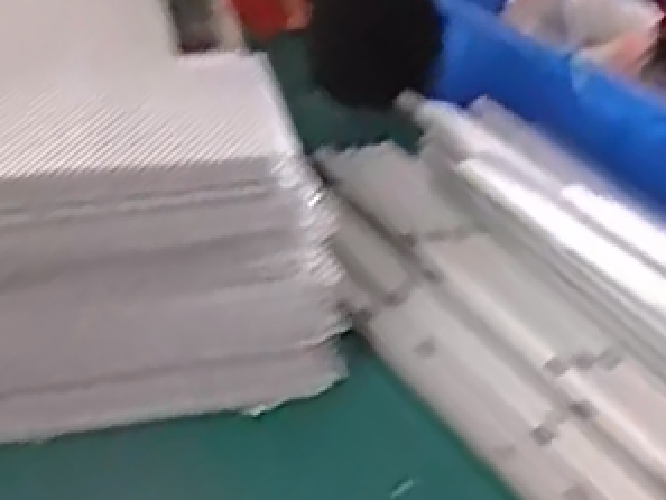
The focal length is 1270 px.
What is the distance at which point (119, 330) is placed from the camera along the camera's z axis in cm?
59.8

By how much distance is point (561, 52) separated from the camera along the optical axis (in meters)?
0.75

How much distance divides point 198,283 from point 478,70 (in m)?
0.28

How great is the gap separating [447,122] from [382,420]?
0.18m

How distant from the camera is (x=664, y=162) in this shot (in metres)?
0.75

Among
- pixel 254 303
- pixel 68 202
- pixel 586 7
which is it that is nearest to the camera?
pixel 68 202

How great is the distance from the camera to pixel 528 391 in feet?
2.07

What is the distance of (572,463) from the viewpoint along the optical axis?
1.996 ft

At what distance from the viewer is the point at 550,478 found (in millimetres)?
609

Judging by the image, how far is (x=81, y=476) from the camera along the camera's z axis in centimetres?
62.4

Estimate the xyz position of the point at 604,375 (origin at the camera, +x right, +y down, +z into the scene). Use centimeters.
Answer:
(13.1, 6.1, 63.0)

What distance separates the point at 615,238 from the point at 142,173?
0.24 m

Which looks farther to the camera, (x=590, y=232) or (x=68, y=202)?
(x=590, y=232)

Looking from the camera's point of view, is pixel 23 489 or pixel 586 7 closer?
pixel 23 489

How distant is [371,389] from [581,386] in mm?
103

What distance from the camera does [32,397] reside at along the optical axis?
60.6cm

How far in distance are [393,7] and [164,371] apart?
0.34 m

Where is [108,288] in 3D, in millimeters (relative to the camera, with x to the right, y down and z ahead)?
(-103, 18, 580)

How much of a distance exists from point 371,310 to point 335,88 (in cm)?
24.9

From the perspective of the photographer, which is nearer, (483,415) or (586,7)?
(483,415)

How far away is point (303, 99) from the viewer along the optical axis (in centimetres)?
88.8

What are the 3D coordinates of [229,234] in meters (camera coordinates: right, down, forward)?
(-0.047, -0.007, 0.580)

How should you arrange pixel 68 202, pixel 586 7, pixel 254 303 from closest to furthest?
pixel 68 202
pixel 254 303
pixel 586 7
